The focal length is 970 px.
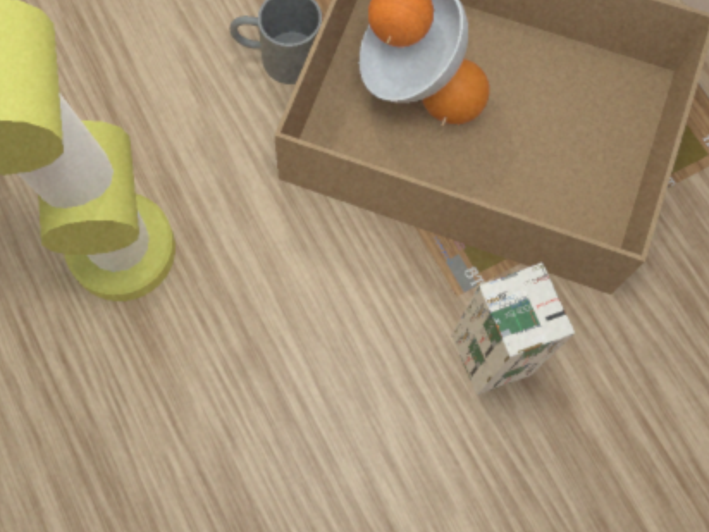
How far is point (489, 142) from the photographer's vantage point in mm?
1162

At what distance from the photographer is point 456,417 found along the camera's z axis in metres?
1.064

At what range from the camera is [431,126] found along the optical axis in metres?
1.166

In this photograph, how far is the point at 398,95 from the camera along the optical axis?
110.8cm

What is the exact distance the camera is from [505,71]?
119.1 cm

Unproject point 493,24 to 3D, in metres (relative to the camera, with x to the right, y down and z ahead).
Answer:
(0.169, -0.295, 1.210)

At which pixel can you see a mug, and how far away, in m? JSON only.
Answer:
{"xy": [283, 24], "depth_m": 1.178}

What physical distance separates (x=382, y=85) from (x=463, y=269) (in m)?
0.230

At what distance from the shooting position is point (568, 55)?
1.200 metres

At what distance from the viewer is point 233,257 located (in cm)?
111.0

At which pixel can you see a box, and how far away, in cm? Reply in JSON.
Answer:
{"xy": [511, 327], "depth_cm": 89.6}

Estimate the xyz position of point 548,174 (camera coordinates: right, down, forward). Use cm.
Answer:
(22.4, -10.6, 115.2)

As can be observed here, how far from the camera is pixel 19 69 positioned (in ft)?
2.270

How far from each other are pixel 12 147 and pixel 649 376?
71.8cm

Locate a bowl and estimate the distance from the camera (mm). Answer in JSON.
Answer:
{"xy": [420, 57], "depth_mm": 1125}
